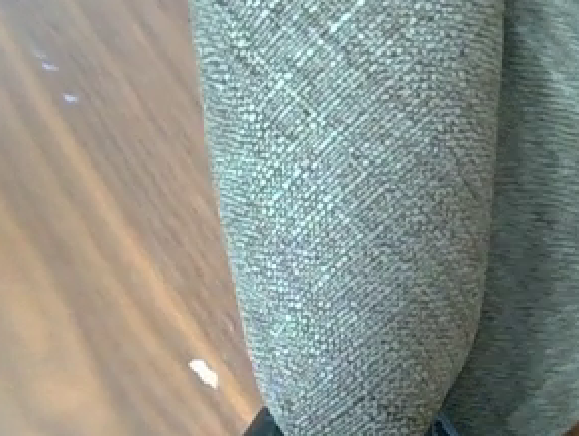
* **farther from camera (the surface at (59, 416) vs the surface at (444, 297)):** the surface at (59, 416)
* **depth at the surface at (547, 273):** 124 mm
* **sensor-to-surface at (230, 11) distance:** 119 mm
